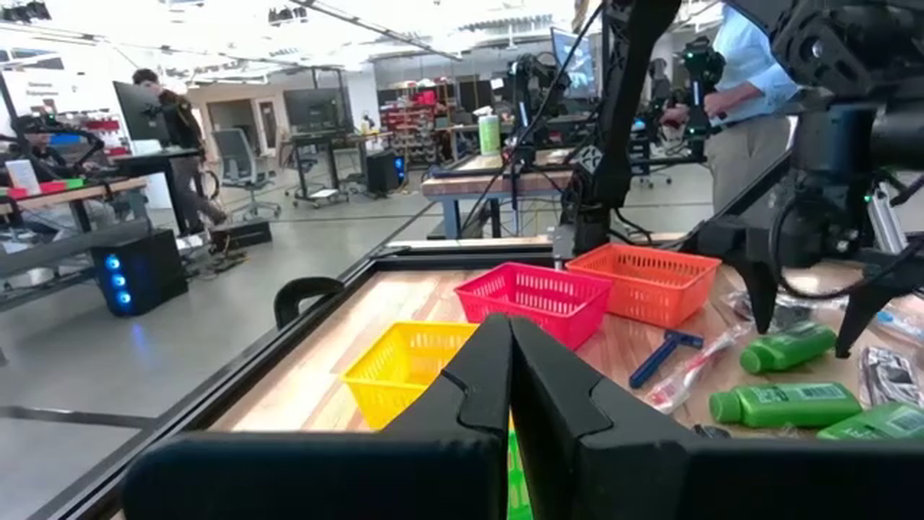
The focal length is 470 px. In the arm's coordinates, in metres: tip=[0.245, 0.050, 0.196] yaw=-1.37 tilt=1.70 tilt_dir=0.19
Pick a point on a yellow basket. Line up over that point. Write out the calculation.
Yellow basket: pixel (396, 369)
Spot straight below the gripper: below the picture
Gap right in the picture ≈ -0.091 m
Gap up in the picture ≈ 0.318 m
Picture right, in the arm's axes = (cos(yaw), sin(yaw)) = (cos(-1.37), sin(-1.37)) = (0.199, -0.980)
Picture up, in the arm's axes = (-sin(yaw), cos(yaw)) = (0.980, 0.199)
Move = gap right · picture right + gap up · picture up = -0.091 · (0.199, -0.980) + 0.318 · (0.980, 0.199) = (0.294, 0.152) m
Goal = tip + move = (0.245, 0.050) + (0.294, 0.152) = (0.539, 0.202) m
Distance to move = √(0.294² + 0.152²) = 0.331 m
Lined up before the move (within 0.02 m)? 0.331 ≥ 0.02, so no
